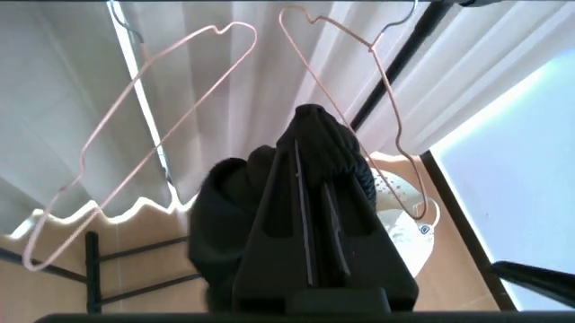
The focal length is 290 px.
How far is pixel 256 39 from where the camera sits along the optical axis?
26.53 inches

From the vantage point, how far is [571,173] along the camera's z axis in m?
1.098

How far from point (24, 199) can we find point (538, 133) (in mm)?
1972

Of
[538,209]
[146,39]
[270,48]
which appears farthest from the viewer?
[538,209]

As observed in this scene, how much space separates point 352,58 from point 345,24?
0.436 feet

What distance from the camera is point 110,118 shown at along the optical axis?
0.759 m

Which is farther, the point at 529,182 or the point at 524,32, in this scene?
the point at 529,182

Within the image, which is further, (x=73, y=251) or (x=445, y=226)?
(x=445, y=226)

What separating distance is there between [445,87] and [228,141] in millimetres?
845

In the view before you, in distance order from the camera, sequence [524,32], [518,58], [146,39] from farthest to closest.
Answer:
[518,58], [524,32], [146,39]

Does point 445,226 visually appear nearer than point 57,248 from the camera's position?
No

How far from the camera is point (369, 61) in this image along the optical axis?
847 mm

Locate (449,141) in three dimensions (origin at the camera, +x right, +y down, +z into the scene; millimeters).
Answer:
(904, -111, 1601)

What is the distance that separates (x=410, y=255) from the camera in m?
1.106

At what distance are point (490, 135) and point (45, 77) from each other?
1.657m

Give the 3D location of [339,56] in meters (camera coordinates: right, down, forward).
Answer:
(0.154, -0.300, 0.832)

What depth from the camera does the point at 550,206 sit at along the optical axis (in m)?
1.180

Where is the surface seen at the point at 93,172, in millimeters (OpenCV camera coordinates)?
(-609, 36, 929)

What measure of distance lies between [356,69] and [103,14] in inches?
25.36

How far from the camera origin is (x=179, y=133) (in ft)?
2.942

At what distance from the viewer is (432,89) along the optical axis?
43.76 inches

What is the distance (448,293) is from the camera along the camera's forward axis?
142.9 centimetres

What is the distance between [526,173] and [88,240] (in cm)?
186.3
